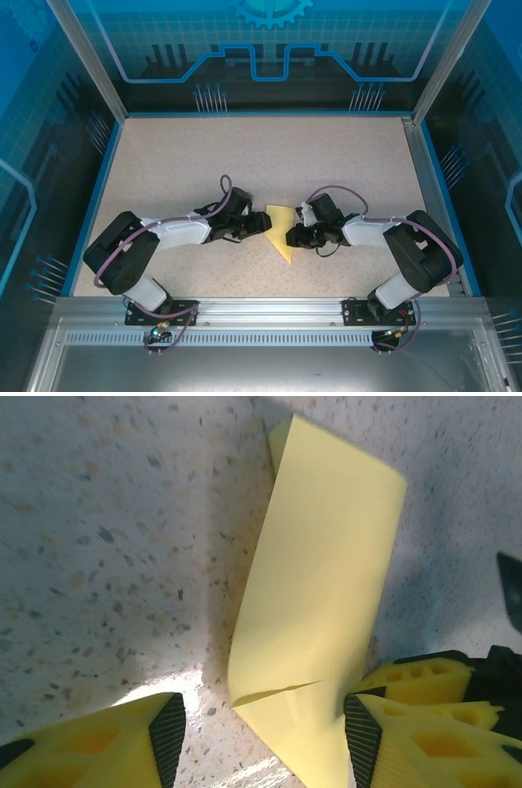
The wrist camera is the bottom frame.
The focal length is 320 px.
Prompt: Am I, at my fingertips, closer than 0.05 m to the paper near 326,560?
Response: No

